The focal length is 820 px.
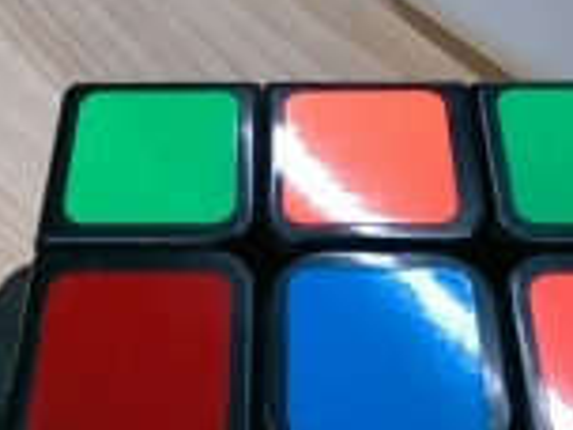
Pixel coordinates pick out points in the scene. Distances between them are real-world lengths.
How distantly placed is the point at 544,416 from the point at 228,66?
15.9 centimetres

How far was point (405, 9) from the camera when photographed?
0.721 feet

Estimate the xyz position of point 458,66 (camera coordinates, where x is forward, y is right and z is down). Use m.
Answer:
(0.206, 0.042, -0.036)

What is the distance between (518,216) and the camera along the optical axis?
0.074 metres

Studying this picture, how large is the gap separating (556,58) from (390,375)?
5.03 inches

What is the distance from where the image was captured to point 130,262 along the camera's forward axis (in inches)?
2.81

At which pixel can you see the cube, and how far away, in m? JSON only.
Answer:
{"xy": [378, 397], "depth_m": 0.065}

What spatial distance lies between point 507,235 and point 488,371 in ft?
0.044

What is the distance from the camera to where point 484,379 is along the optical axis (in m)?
0.066

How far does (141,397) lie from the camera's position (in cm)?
6.5

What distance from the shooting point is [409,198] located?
7.6 cm

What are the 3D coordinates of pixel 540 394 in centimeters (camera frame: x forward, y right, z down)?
(6.5, 2.0, 1.4)

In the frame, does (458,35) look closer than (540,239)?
No

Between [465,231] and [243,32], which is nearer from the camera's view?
[465,231]

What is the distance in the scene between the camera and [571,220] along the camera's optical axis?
7.3 centimetres

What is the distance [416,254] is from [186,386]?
23 mm

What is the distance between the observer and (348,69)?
206 millimetres
